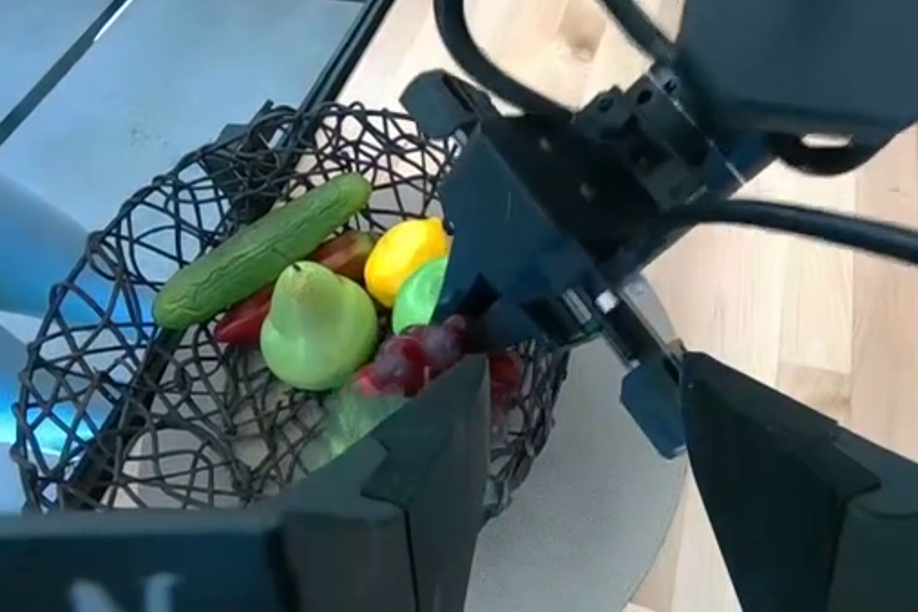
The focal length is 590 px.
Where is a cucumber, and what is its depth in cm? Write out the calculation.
Position in the image: (241, 265)
Edge pixels: (154, 319), (369, 185)
Size in the image = √((369 - 154)² + (319 - 185)²) = 253 px
Real size ≈ 16.6 cm
Distance from the camera = focal length · real size / size in the image = 590 · 16.6 / 253 = 38.7 cm
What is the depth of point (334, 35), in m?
1.890
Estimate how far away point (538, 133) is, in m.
0.196
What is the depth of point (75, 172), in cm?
169.3
